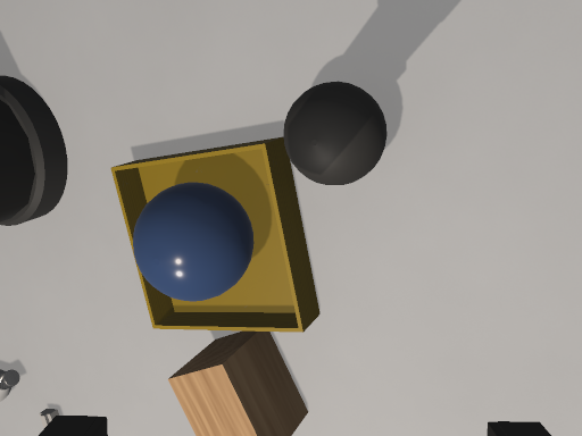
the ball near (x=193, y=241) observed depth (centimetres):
24
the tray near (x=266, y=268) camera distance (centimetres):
29
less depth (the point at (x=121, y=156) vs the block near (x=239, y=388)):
block near (x=239, y=388)
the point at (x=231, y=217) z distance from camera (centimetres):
26
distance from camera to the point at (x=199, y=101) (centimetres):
29
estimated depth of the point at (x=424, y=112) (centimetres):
24
